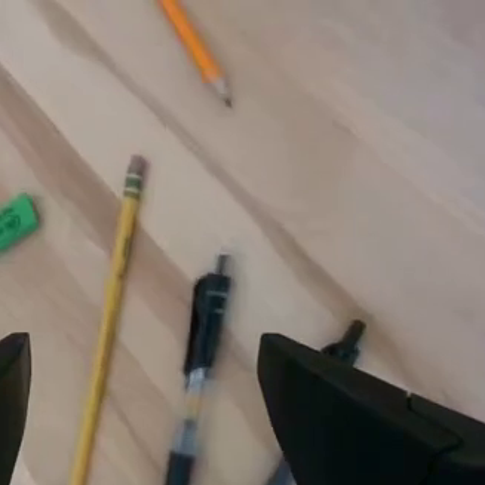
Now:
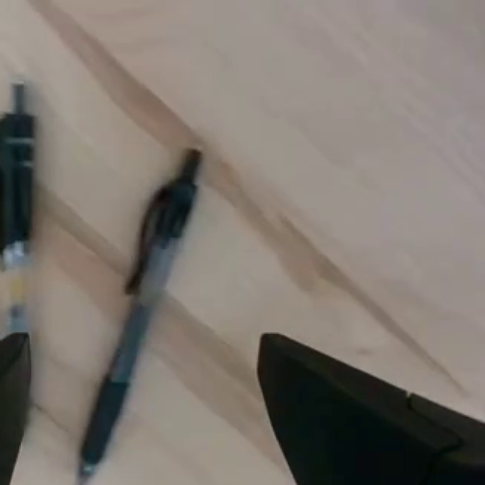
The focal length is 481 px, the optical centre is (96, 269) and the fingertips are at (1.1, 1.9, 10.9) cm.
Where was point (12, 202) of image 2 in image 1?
[203, 337]
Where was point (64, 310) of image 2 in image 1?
[231, 437]
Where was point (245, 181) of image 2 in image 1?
[405, 355]
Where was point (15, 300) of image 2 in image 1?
[190, 414]
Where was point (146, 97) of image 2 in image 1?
[320, 274]
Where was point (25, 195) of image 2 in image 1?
[214, 333]
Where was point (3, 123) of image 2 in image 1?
[207, 280]
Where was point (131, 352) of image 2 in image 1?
out of view
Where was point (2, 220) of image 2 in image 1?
[192, 349]
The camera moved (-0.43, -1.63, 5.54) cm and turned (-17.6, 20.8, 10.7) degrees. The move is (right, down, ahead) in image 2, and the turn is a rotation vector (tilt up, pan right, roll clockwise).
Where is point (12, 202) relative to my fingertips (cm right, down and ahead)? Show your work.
Same point in image 1: (203, 337)
Lens distortion: small
Corrected for the turn = (203, 337) rotated by (17.6, -20.8, -10.7) degrees = (23, 183)
Shift in y = 183 − 202 = -19 px
Pixels from centre = 183 − 269 = -86 px
Depth = (focal length × move down − pixels from centre × move ahead) ÷ shift = (481 × (-1.63) − (-86) × 5.54) ÷ (-19) = (-784.03 − (-476.44)) ÷ (-19) = -307.59 ÷ (-19) = 16.2 cm
Right of the camera = (x − centre x) × depth ÷ focal length = (12 − 96) × 16.2 ÷ 481 = -2.8 cm
Down from the camera = (y − centre y) × depth ÷ focal length = (202 − 269) × 16.2 ÷ 481 = -2.3 cm
Offset = (right, down, depth) − fingertips = (-2.8, -2.3, 16.2) − (1.1, 1.9, 10.9) = (-3.9, -4.2, 5.3) cm
Would closing now pinch that exact spot? no
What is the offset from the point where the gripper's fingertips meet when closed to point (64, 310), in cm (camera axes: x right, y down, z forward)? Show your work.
Same point in image 1: (231, 437)
Lens distortion: small
Corrected for the turn = (231, 437) rotated by (17.6, -20.8, -10.7) degrees = (63, 269)
Shift in y = 269 − 310 = -41 px
Pixels from centre = 269 − 269 = 0 px
Depth = (focal length × move down − pixels from centre × move ahead) ÷ shift = (481 × (-1.63) − 0 × 5.54) ÷ (-41) = (-784.03 − 0) ÷ (-41) = -784.03 ÷ (-41) = 19.1 cm
Right of the camera = (x − centre x) × depth ÷ focal length = (64 − 96) × 19.1 ÷ 481 = -1.3 cm
Down from the camera = (y − centre y) × depth ÷ focal length = (310 − 269) × 19.1 ÷ 481 = 1.6 cm
Offset = (right, down, depth) − fingertips = (-1.3, 1.6, 19.1) − (1.1, 1.9, 10.9) = (-2.4, -0.3, 8.2) cm
Would closing now pinch that exact spot? no
